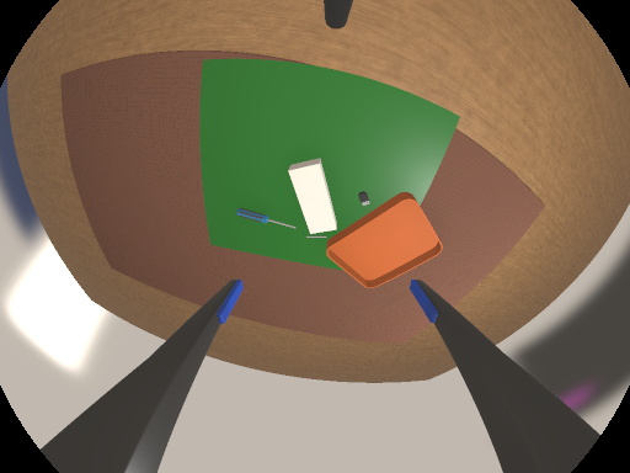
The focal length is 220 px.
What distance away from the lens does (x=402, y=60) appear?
2.191 ft

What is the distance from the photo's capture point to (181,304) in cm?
216.9

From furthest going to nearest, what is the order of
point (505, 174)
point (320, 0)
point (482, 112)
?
point (482, 112) → point (320, 0) → point (505, 174)

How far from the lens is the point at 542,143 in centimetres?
73.0

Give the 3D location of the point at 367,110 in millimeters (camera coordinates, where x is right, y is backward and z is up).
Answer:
(84, -302, 203)

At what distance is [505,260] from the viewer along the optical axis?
1392 mm

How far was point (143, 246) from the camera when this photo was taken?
55.8 cm

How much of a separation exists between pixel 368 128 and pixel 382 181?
4.13 inches

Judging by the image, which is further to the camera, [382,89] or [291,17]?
[291,17]

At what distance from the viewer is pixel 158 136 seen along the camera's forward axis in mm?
333

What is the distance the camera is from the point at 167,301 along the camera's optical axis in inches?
85.42

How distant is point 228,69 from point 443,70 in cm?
95.7

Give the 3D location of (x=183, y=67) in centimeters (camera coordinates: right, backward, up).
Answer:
(-23.1, -24.9, 29.8)

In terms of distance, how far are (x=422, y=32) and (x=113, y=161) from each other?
1.219m

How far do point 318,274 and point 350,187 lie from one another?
0.859 ft

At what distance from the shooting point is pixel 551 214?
3.382ft

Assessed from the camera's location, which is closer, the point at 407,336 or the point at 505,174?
the point at 505,174

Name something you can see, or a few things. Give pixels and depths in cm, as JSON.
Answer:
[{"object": "tray", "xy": [385, 242], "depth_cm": 47.6}, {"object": "block", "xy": [313, 195], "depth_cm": 38.2}, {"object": "screwdriver", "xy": [257, 217], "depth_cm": 43.6}, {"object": "plug", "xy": [363, 198], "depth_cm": 40.2}]
